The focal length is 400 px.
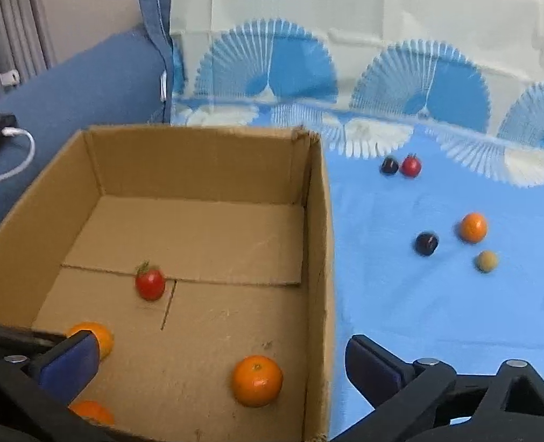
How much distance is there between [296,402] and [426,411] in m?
0.250

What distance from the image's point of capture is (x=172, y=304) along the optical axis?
0.378m

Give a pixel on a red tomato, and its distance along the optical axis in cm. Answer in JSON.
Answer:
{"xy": [150, 283], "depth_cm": 36.9}

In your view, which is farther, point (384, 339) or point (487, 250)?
point (487, 250)

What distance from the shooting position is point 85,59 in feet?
2.024

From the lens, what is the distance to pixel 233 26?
0.690m

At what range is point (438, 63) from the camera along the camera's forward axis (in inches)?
25.80

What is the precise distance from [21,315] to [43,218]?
10.4 centimetres

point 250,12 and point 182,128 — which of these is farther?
point 250,12

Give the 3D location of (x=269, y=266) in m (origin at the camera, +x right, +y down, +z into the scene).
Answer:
(-0.002, 0.047, 0.417)

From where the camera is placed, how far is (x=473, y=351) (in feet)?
1.184

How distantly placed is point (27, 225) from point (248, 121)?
480 millimetres

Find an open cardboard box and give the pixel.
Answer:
[318,259]

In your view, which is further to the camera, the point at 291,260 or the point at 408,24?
the point at 408,24

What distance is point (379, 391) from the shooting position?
109mm

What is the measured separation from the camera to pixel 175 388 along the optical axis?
30.6 centimetres

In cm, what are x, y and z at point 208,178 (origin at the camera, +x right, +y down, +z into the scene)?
(-7.6, -5.2, 48.0)

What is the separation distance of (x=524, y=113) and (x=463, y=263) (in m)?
0.417

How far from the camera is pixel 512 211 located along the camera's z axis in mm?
536
